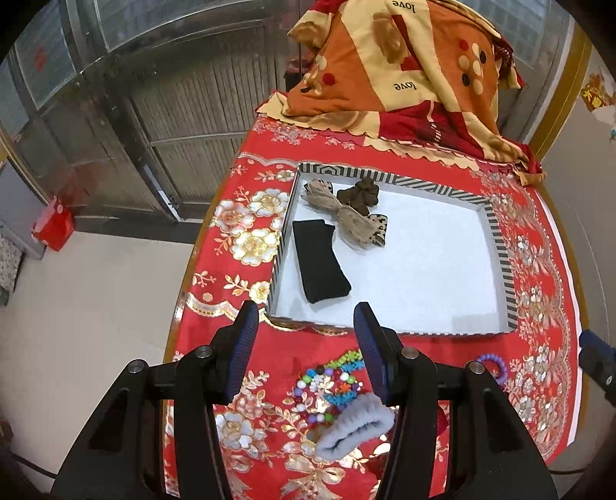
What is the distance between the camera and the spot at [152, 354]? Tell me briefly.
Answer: I'd estimate 97.6 centimeters.
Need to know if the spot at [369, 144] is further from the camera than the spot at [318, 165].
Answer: yes
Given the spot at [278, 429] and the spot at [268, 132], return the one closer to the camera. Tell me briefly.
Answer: The spot at [278, 429] is nearer.
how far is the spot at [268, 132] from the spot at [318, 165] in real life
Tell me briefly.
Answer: About 17.7 centimeters.
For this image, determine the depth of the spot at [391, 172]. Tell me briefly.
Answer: Approximately 38.3 centimeters.
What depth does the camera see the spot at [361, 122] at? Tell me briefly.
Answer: The depth is 42.1 centimeters.
